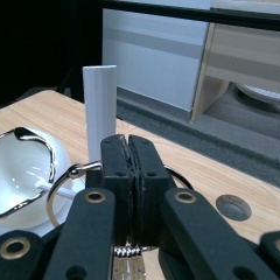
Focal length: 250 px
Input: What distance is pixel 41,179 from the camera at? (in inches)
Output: approx. 14.0 inches
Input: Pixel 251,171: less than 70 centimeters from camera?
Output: no
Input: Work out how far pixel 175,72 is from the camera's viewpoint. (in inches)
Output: approx. 62.4 inches
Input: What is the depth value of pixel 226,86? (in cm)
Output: approx. 203.6 centimeters
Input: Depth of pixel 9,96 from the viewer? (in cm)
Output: approx. 127.1 centimeters
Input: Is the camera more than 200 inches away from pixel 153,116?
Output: no
